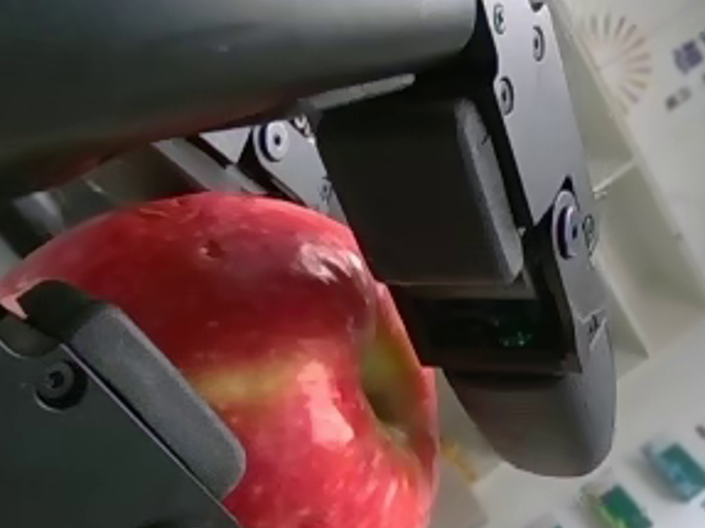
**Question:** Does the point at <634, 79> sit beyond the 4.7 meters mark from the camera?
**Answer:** no

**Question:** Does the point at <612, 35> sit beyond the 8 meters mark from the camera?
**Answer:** no

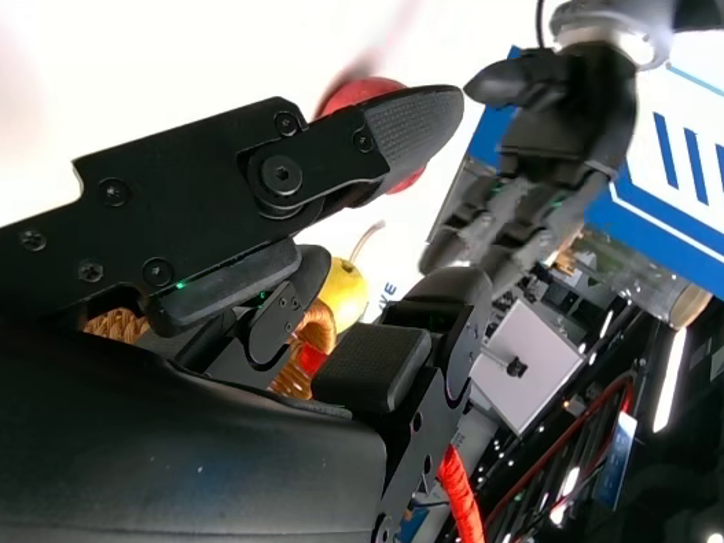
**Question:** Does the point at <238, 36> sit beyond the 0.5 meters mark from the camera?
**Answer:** no

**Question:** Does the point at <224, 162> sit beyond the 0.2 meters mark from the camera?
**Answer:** no

